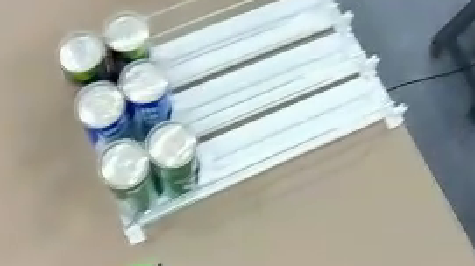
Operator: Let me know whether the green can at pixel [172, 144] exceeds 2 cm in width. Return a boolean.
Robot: true
